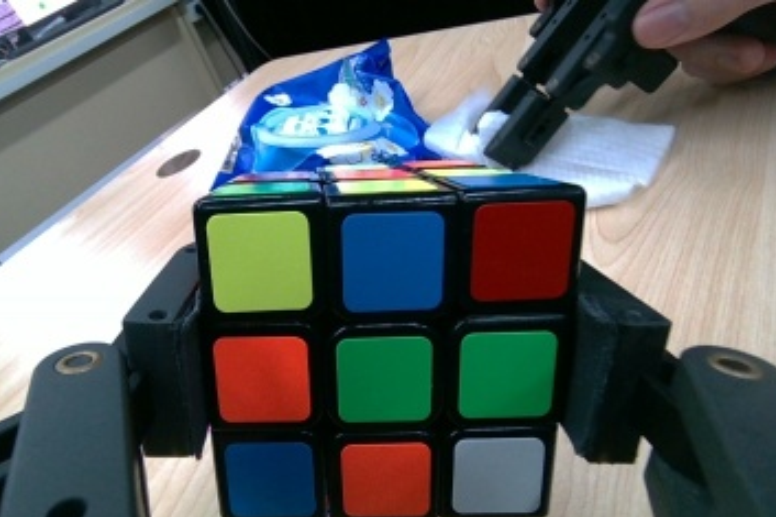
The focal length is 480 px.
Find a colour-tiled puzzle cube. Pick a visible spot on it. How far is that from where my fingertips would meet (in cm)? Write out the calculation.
Where the fingertips would meet: at (360, 295), depth ≈ 11.4 cm
Colour-tiled puzzle cube: at (390, 271), depth ≈ 7.4 cm
Ahead = object depth − fingertip depth = 7.4 − 11.4 = -4.0 cm
Right of the fingertips ≈ 0.1 cm
Down from the fingertips ≈ -0.6 cm
Total distance = √(ahead² + right² + down²) = √((-4.0)² + 0.1² + (-0.6)²) = 4.0 cm
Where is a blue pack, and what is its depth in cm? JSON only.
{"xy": [335, 117], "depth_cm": 30.8}
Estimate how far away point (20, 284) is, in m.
0.390
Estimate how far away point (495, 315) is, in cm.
7.6
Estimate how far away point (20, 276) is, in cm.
40.3
